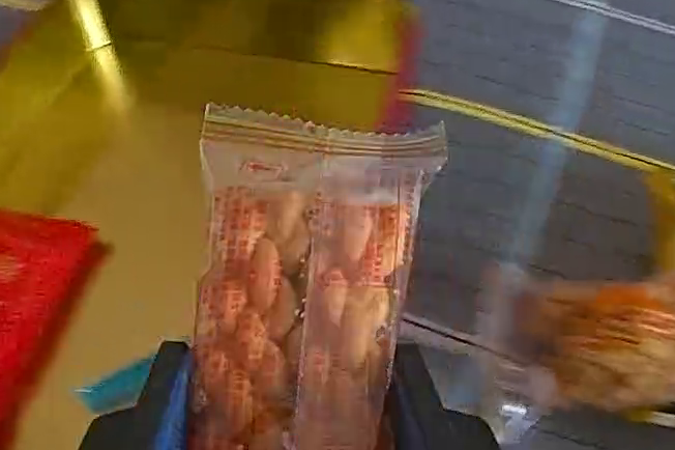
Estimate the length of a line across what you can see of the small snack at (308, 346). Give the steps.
Real size ≈ 3.6 cm
Endpoints: (194, 335), (391, 354)
Apparent size = √((391 - 194)² + (354 - 335)²) = 198 px
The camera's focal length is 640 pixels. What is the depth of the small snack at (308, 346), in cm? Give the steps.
Distance = focal length × real size / apparent size = 640 × 3.6 / 198 = 11.6 cm
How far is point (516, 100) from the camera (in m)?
0.275
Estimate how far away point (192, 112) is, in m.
0.292
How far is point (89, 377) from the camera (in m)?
0.216
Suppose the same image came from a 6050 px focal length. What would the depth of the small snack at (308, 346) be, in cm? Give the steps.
Distance = focal length × real size / apparent size = 6050 × 3.6 / 198 = 110.0 cm
